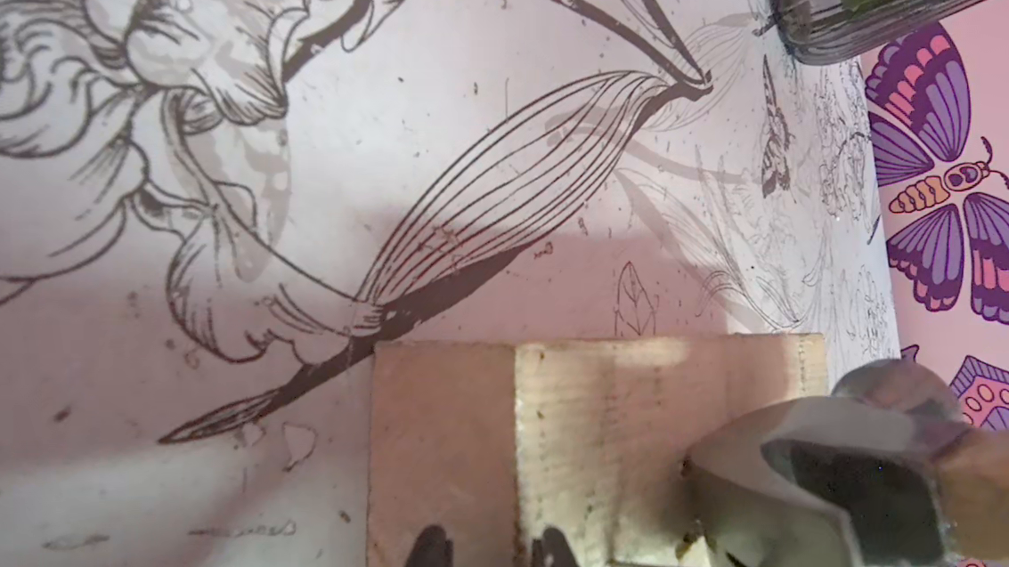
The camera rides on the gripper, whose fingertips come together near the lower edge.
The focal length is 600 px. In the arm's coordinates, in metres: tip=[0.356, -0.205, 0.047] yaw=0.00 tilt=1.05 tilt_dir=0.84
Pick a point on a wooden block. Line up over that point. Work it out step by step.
Wooden block: at (596, 420)
Spot straight below the gripper: (380, 530)
Offset right in the image ≈ 0.027 m
Offset up in the image ≈ 0.018 m
Image right, in the arm's axes = (cos(yaw), sin(yaw)) = (cos(0.00), sin(0.00)) = (1.000, 0.000)
Image up, in the arm's axes = (-sin(yaw), cos(yaw)) = (0.000, 1.000)
Move = offset right * image right + offset up * image up = 0.027 * (1.000, 0.000) + 0.018 * (0.000, 1.000) = (0.027, 0.018) m
New position = tip + move = (0.356, -0.205) + (0.027, 0.018) = (0.383, -0.187) m
Length of the move = sqrt(0.027^2 + 0.018^2) = 0.032 m
Already lined up (within 0.02 m)? 0.032 >= 0.02, so no
